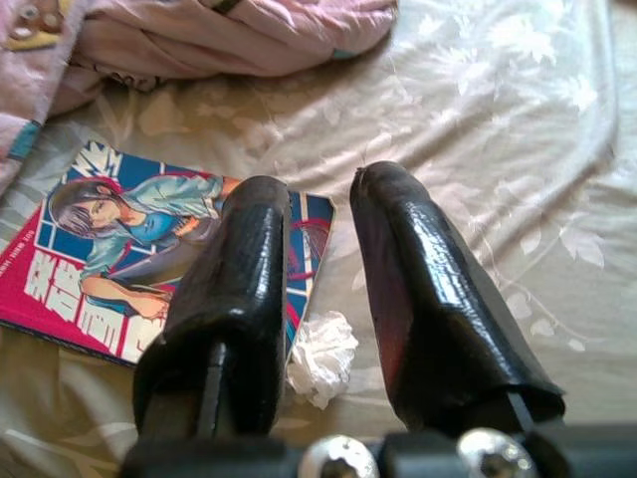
Q: Which one's further back, point (268,162) or the tissue wad at pixel (318,359)?
A: That would be point (268,162).
Q: Which one's further back, point (516,298) or point (318,346)?
A: That would be point (516,298).
Q: Quick one: depth of point (579,358)?
A: 11 inches or so.
Q: Distance between point (516,298) and the tissue wad at pixel (318,359) please
A: Best guess: 6 inches.
Q: what depth is point (342,232) at
A: I'd say 13 inches.
Q: From this vantage point, how far off is point (546,332)?
A: Point (546,332) sits about 11 inches away.
